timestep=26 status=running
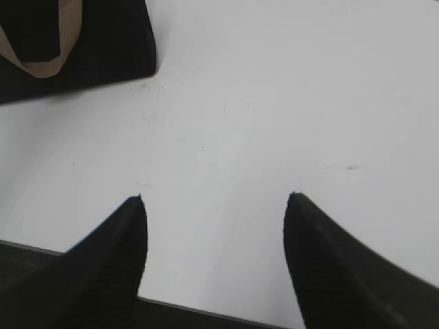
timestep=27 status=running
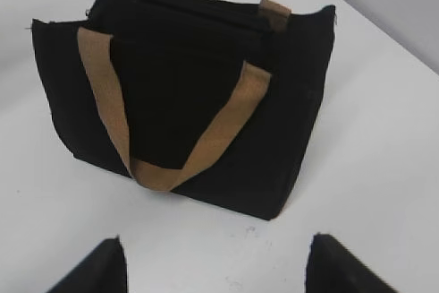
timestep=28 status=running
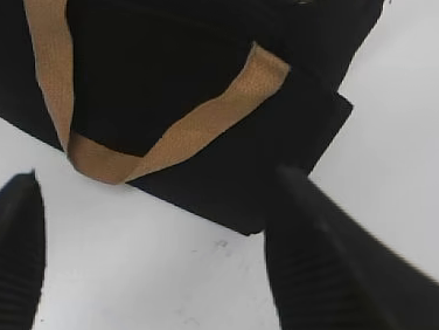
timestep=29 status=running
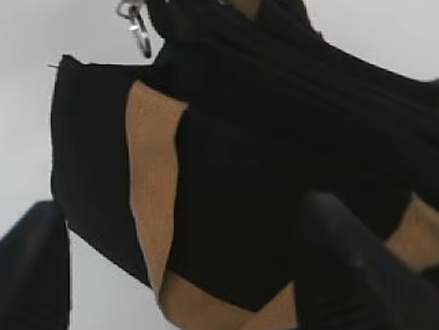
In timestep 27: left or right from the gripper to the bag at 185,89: Left.
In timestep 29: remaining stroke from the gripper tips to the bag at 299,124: 15.8 cm.
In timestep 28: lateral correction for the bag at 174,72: Right 1.3 cm.
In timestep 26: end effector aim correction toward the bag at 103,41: Left 13.5 cm, then up 2.4 cm.
